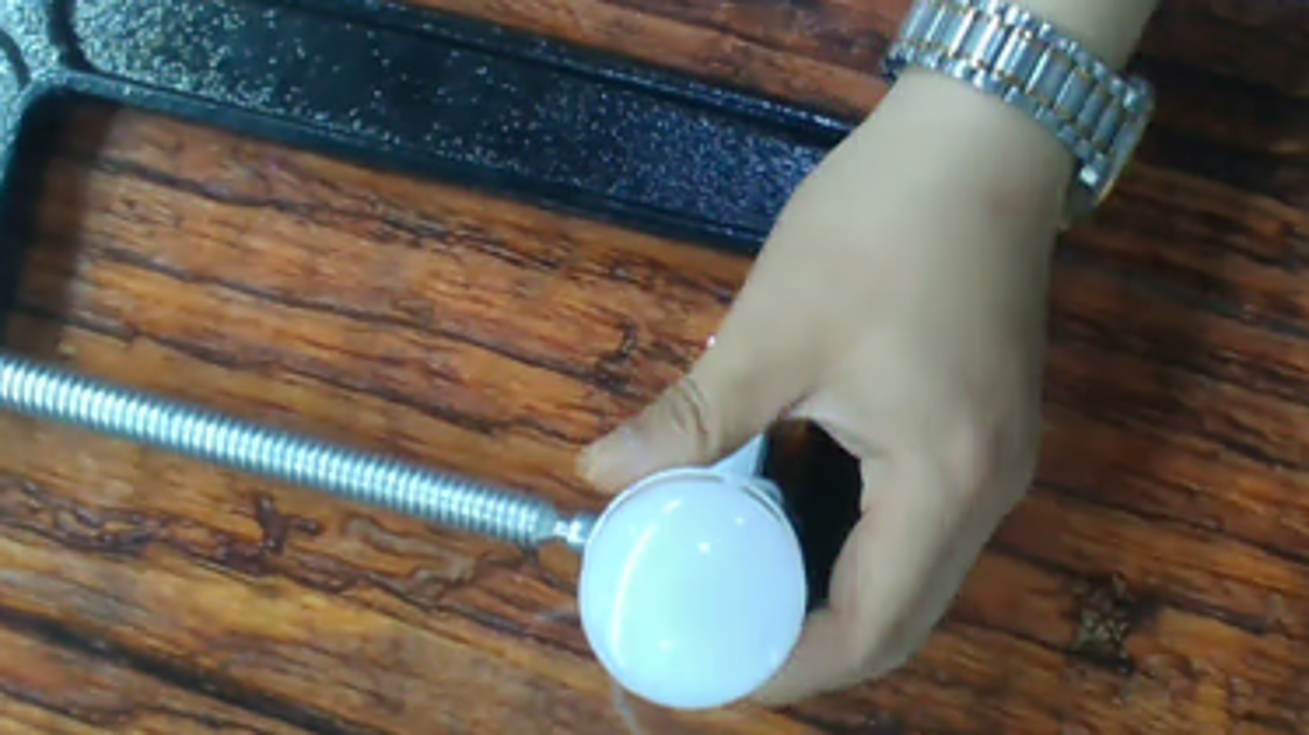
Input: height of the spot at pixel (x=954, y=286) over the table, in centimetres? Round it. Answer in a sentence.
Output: The spot at pixel (x=954, y=286) is 12 cm above the table.
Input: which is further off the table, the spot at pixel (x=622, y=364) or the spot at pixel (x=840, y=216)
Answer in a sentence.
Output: The one that's higher is the spot at pixel (x=840, y=216).
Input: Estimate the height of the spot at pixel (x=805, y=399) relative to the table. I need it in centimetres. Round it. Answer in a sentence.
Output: Relative to the table, the height of the spot at pixel (x=805, y=399) is 11 cm.
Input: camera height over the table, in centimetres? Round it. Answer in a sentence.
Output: The lens's height over the table is 44 cm.
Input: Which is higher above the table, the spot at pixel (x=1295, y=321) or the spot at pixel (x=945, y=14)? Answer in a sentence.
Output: Of the spot at pixel (x=1295, y=321) and the spot at pixel (x=945, y=14), the spot at pixel (x=945, y=14) is higher.
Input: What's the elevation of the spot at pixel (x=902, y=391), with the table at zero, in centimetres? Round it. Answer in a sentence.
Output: The spot at pixel (x=902, y=391) is 12 cm above the table.
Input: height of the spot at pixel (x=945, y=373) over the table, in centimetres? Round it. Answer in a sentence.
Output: The spot at pixel (x=945, y=373) is 12 cm above the table.
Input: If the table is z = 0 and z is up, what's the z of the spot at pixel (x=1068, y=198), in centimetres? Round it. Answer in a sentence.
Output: The spot at pixel (x=1068, y=198) is 10 cm above the table.
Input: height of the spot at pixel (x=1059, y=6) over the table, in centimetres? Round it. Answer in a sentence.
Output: Relative to the table, the height of the spot at pixel (x=1059, y=6) is 12 cm.
